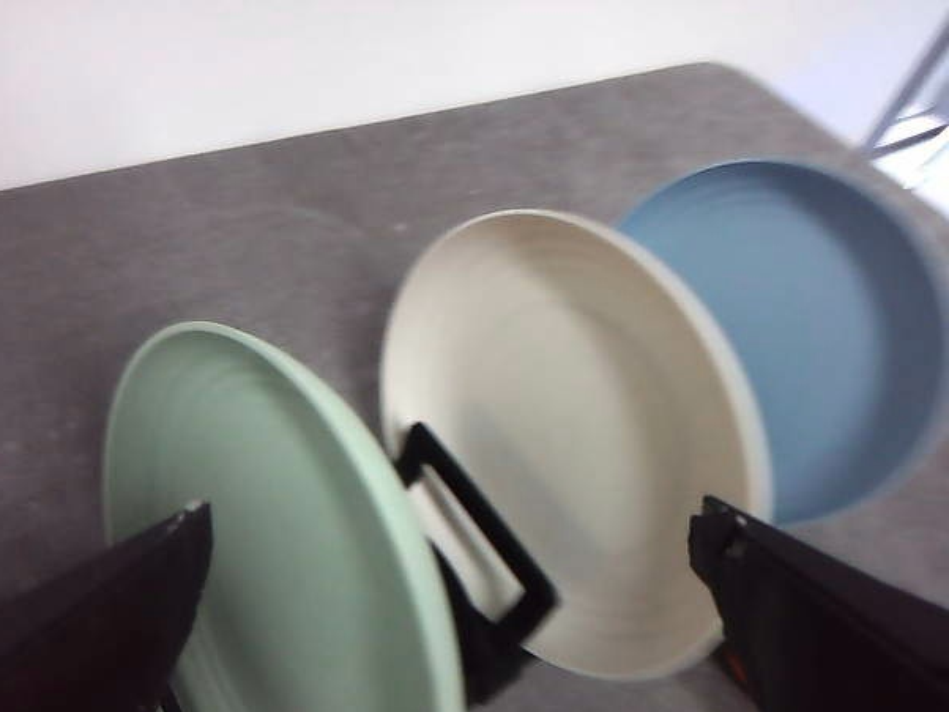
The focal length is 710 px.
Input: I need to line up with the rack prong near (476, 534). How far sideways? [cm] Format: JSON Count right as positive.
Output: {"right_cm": 0.9}
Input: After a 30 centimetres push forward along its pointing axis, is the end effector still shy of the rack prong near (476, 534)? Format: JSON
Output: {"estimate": false}
